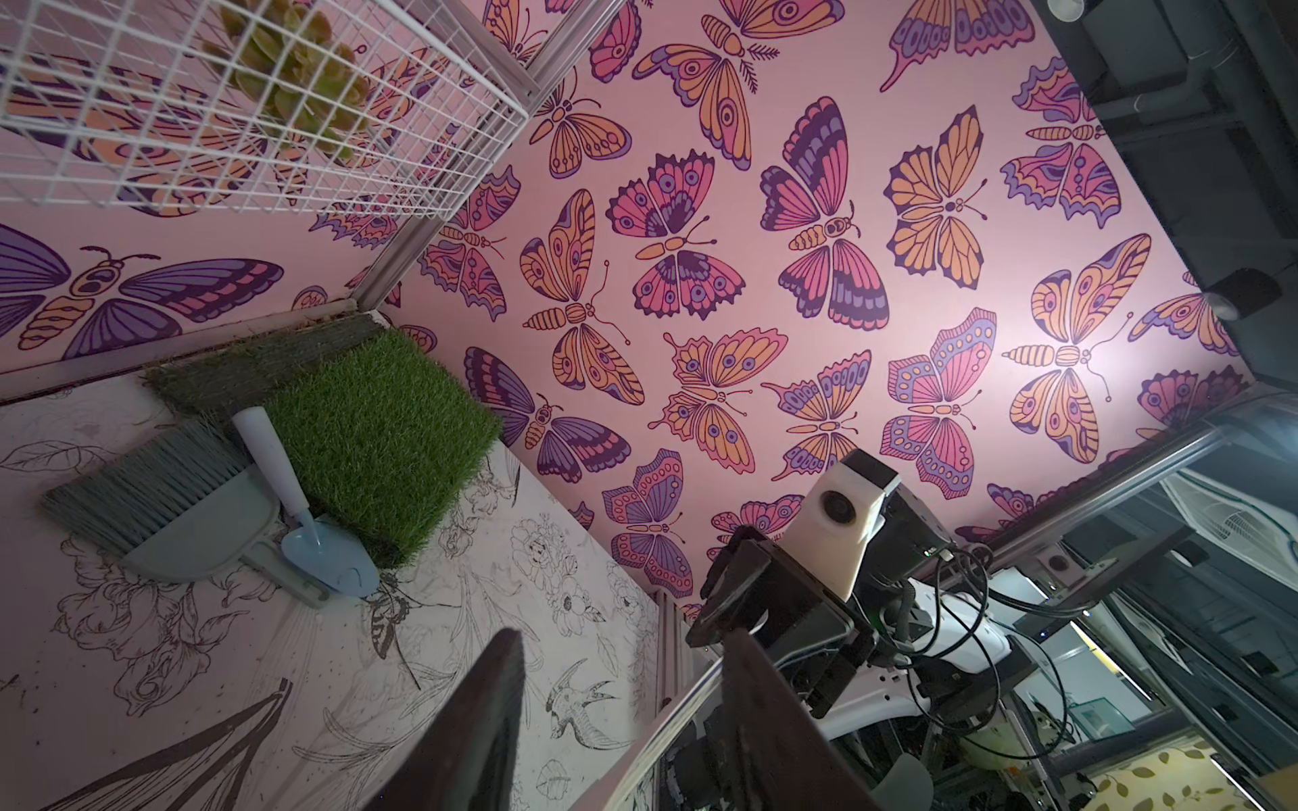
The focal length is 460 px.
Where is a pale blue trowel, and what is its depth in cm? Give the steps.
Position in the image: (318, 547)
Endpoints: (240, 435), (357, 597)
Apparent span = √((357 − 240)² + (597 − 435)²) = 200 px
Real span ≈ 17.8 cm
Distance = focal length × real span / apparent span = 460 × 17.8 / 200 = 40.9 cm
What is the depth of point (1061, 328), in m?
0.69
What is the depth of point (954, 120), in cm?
62.5
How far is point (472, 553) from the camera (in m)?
0.59
